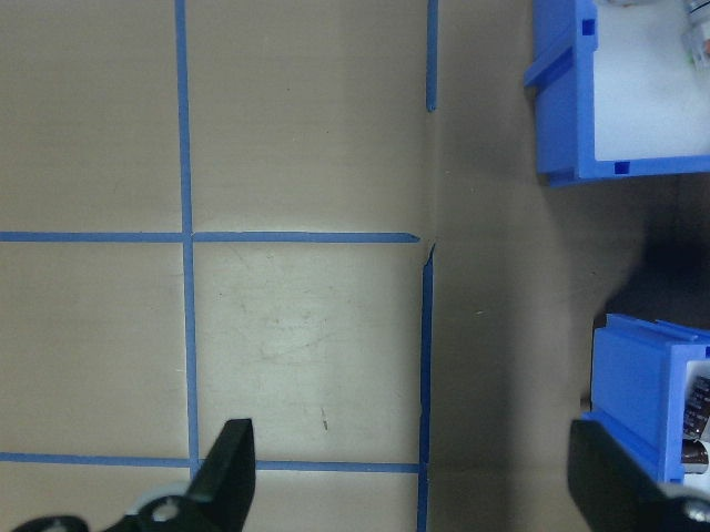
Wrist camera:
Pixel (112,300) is 0.0 centimetres above the table.
